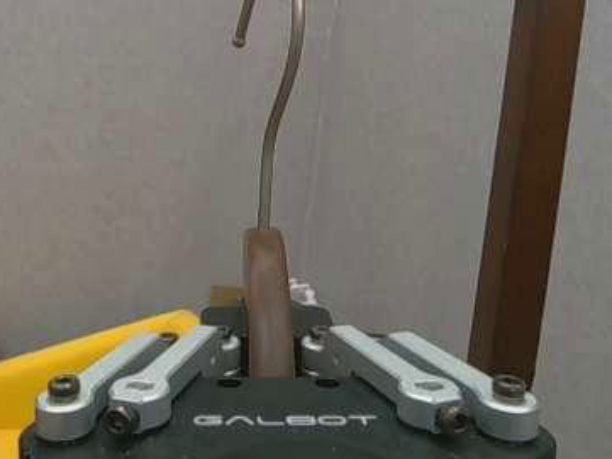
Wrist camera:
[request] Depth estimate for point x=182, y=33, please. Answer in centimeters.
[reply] around 209.1 cm
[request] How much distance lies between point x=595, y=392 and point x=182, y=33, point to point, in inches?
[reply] around 60.0 in
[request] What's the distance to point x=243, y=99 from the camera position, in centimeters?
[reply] around 222.3 cm
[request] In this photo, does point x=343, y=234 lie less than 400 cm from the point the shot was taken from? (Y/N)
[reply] Y
